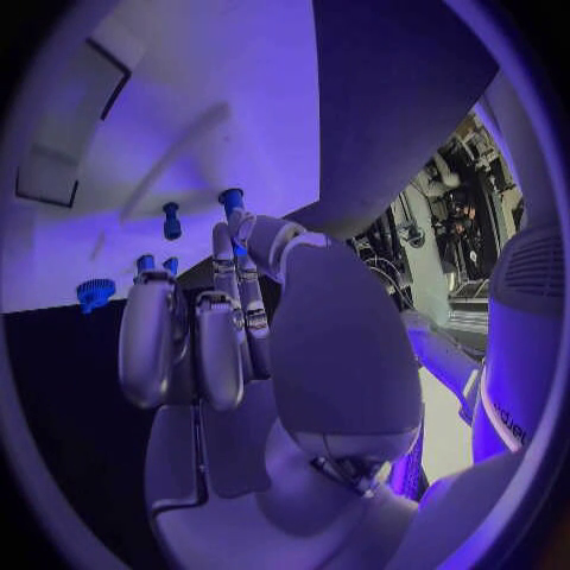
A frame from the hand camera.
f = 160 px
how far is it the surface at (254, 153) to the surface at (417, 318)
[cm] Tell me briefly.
Close to 55.3 cm.

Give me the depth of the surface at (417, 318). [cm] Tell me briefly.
Somewhere near 38.4 cm.

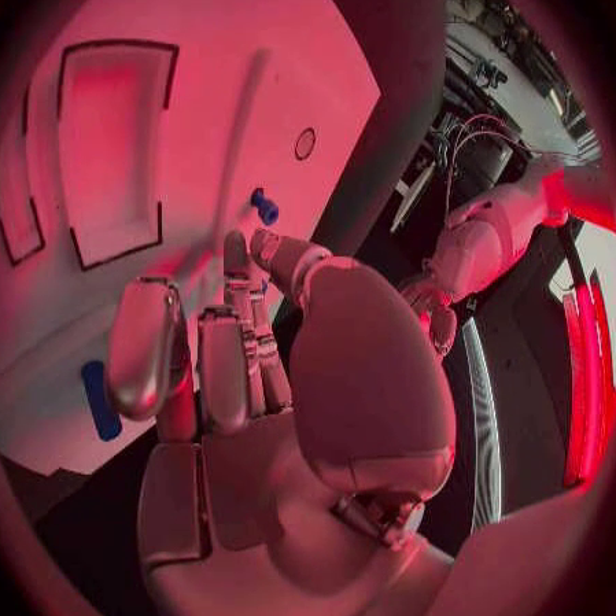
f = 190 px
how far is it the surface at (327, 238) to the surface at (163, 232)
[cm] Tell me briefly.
Close to 25.5 cm.

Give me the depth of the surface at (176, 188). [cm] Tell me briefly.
Somewhere near 7.0 cm.

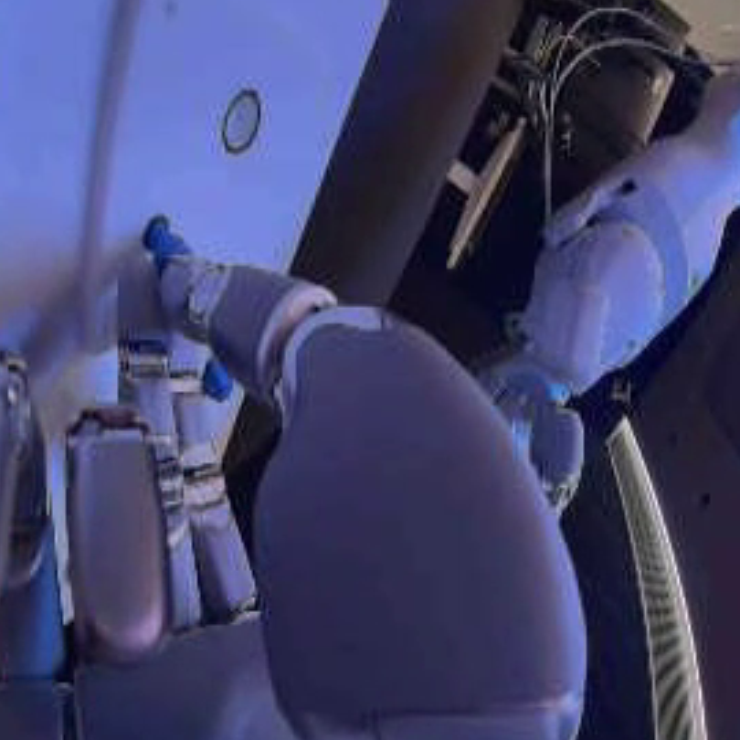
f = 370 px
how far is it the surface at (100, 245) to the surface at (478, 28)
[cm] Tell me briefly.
Close to 42.2 cm.

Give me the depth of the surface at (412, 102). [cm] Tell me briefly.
Somewhere near 29.3 cm.

